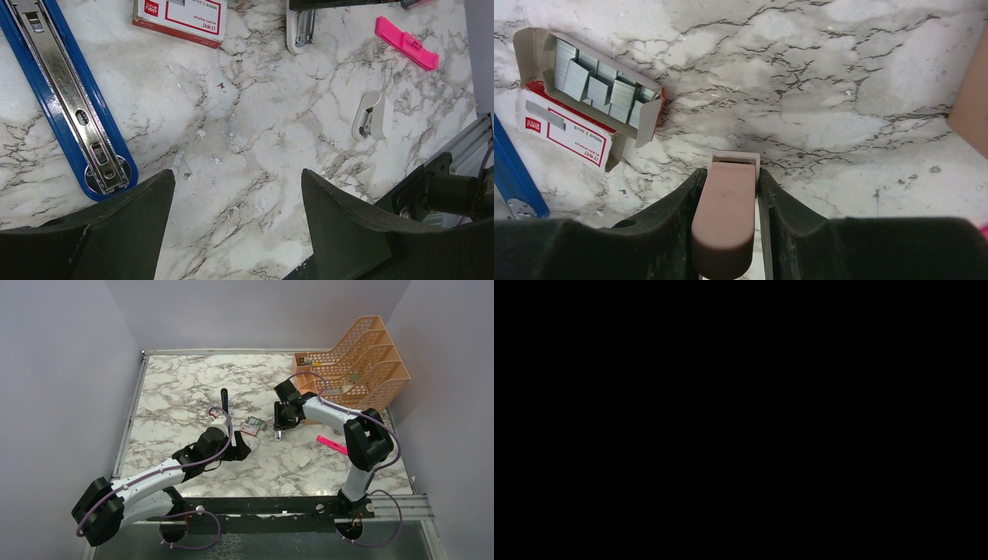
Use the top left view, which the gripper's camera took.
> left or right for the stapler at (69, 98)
Left
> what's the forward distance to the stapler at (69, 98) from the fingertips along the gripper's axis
0.032m
